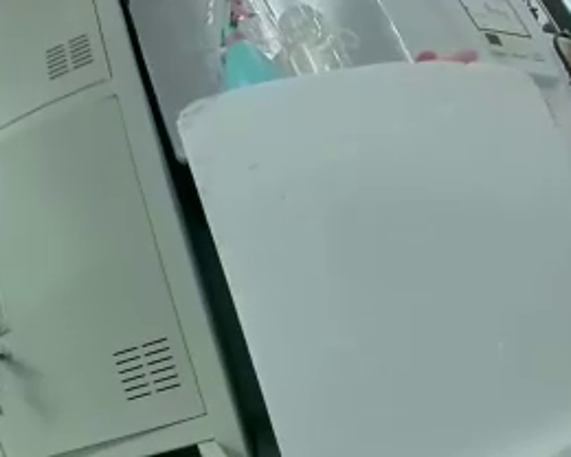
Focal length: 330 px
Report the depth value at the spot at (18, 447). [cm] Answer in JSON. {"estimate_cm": 26.8}
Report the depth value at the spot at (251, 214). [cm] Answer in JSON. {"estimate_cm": 34.5}
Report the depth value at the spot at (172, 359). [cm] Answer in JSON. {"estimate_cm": 34.1}
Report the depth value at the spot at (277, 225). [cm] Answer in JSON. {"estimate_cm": 34.6}
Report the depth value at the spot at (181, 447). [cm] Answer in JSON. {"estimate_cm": 31.5}
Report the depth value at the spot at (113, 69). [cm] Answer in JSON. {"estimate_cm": 43.6}
